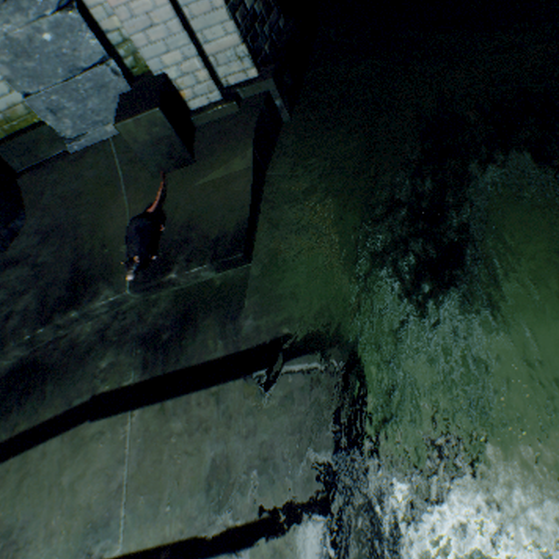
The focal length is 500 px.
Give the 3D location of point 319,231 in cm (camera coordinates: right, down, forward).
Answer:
(27, -31, 314)

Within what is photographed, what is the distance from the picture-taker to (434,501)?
229cm

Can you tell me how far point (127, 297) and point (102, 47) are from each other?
1.64 m

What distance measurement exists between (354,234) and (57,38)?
7.43ft

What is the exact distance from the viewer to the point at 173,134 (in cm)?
339

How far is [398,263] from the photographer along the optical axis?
2.93m

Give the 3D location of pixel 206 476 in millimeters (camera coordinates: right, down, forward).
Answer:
(-311, 875, 2401)

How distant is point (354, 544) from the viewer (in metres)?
2.05

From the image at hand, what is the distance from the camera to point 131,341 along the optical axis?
123 inches

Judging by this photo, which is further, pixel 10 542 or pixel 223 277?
pixel 223 277

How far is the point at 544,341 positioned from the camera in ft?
7.58

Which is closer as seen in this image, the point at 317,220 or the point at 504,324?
the point at 504,324

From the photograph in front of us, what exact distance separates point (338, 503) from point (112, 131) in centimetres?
299

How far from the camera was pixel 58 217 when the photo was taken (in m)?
3.80

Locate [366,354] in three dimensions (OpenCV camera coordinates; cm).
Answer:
(48, 39, 268)

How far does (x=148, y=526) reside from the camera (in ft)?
7.79

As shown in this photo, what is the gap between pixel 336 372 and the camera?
2516mm

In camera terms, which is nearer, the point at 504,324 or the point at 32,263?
the point at 504,324

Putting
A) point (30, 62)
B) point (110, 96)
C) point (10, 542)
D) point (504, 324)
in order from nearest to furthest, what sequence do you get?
point (504, 324) < point (10, 542) < point (30, 62) < point (110, 96)

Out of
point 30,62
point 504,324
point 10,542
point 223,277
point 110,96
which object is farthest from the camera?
point 110,96

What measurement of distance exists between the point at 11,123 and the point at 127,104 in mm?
1008

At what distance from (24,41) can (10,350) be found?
1939mm

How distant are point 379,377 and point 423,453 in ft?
1.37
